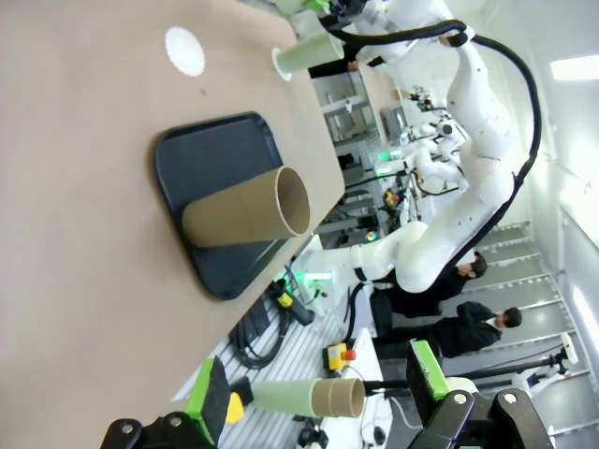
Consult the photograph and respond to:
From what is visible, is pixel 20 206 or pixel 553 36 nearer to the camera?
pixel 20 206

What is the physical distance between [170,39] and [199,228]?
0.298 metres

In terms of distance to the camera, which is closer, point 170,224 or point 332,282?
point 170,224

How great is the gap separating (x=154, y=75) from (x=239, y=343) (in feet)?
1.833

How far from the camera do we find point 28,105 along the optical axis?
0.230m

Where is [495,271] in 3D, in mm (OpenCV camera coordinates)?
(2496, 362, 3958)

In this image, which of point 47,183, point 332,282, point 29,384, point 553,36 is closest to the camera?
point 29,384

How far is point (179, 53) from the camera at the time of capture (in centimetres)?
43.5

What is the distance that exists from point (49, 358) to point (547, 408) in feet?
11.784

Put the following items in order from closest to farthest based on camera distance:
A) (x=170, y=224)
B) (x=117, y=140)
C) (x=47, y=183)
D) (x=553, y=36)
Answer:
(x=47, y=183) < (x=117, y=140) < (x=170, y=224) < (x=553, y=36)

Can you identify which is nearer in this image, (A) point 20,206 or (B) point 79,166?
(A) point 20,206

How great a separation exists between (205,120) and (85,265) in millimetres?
298

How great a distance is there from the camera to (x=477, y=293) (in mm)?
3809

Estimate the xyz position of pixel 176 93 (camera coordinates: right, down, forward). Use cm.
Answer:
(-18.7, -21.9, 43.2)

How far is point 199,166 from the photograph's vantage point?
46.3 cm

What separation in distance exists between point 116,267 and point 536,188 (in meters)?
4.792

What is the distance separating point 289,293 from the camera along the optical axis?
2.852ft

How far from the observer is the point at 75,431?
0.789 ft

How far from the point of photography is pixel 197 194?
45.3 cm

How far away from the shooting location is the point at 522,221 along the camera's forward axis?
430.8 cm

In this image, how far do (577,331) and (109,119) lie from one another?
14.001ft

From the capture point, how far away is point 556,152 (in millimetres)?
2976

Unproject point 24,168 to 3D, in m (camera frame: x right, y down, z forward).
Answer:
(-0.263, -0.071, 0.233)
